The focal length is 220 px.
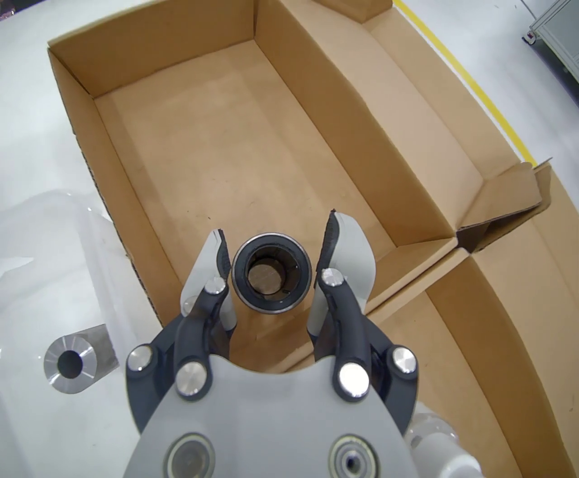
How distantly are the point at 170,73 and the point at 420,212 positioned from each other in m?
0.299

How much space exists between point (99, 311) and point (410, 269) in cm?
25.5

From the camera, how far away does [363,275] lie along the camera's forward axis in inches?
3.79

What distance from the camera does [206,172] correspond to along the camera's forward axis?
0.217m

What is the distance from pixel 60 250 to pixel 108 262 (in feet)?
0.442

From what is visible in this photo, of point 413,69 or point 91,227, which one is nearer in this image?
point 91,227

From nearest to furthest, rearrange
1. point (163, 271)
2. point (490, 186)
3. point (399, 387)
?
point (399, 387) → point (163, 271) → point (490, 186)

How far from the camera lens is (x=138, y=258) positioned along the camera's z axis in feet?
0.476

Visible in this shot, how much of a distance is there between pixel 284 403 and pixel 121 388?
200 mm

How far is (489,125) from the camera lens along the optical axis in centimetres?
27.5

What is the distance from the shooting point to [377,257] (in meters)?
0.216

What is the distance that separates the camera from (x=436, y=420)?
4.06 inches

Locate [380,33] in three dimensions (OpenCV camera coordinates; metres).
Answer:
(0.155, -0.302, 0.308)

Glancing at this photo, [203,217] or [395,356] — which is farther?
[203,217]

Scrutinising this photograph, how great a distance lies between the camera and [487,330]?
0.169m

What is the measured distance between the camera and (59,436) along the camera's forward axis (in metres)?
0.158

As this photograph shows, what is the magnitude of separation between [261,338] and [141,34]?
1.008 ft

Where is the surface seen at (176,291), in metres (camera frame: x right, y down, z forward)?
(-0.085, 0.050, 0.176)

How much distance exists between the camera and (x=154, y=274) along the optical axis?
15.6 cm

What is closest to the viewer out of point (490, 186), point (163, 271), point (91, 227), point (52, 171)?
point (91, 227)

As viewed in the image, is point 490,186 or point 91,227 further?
point 490,186

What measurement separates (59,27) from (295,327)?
0.463 m

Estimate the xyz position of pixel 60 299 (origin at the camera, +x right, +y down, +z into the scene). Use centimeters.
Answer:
(-19.3, 6.1, 18.0)
